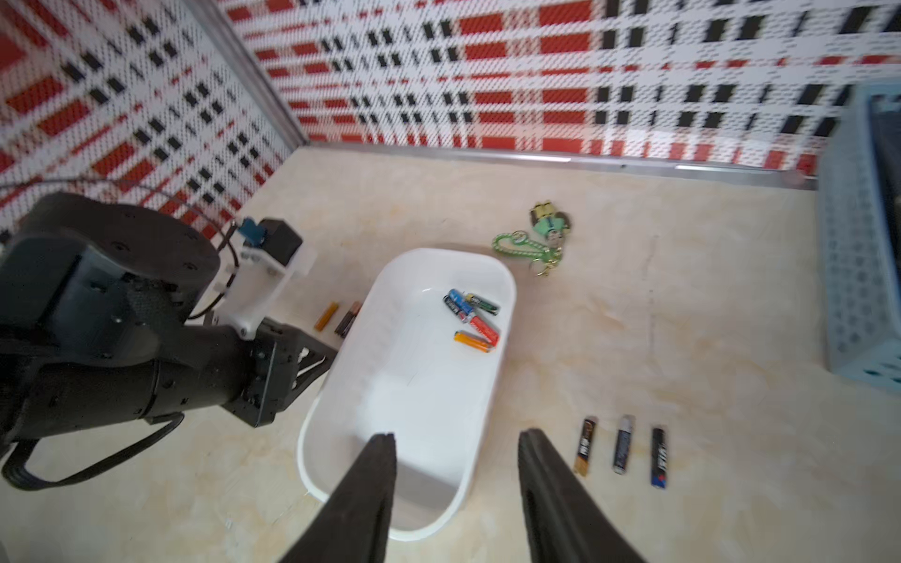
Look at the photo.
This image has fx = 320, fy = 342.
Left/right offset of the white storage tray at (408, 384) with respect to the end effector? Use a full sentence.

The lateral move that lines the hand up with the white storage tray at (408, 384) is 5.4 cm to the left.

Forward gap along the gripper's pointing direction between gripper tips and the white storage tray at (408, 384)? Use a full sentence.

Projected onto the approach axis, the distance from the fingertips to the white storage tray at (408, 384) comes to 20.6 cm.

